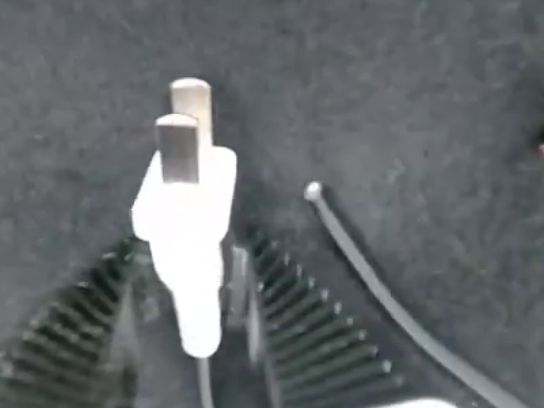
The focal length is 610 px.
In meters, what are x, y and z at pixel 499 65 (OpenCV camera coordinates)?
(0.039, -0.024, 0.107)

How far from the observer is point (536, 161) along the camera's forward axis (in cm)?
11.6

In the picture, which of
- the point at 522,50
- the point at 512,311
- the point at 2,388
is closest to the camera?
the point at 2,388

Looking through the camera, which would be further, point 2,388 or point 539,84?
point 539,84

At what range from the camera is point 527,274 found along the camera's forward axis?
0.128 meters

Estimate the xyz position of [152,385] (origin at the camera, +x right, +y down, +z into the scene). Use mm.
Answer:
(-27, 41, 140)

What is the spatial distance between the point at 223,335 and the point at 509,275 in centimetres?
6.0

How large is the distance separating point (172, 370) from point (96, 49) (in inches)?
2.88

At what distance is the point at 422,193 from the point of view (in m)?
0.118

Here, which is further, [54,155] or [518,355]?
[518,355]

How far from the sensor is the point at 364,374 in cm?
9.1

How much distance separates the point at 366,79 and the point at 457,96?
1.6cm

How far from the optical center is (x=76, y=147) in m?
0.110

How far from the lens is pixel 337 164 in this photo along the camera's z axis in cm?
11.4

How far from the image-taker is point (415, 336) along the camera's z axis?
0.443 ft

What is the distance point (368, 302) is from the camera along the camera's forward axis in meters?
0.131

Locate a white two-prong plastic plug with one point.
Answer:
(186,197)

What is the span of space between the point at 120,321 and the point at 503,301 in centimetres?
7.8
